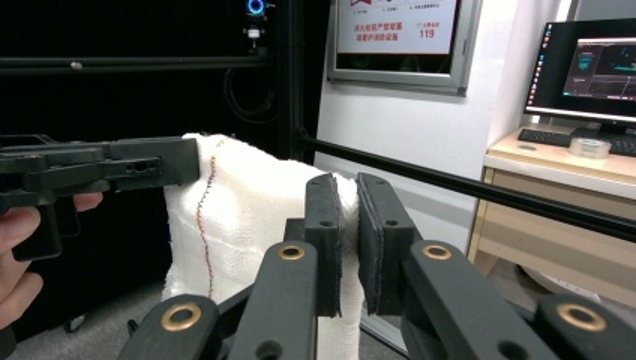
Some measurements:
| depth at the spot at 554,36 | 50 in |
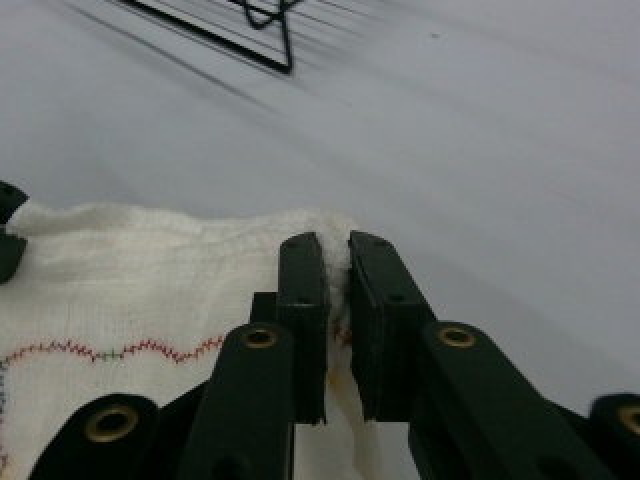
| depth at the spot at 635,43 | 9 in |
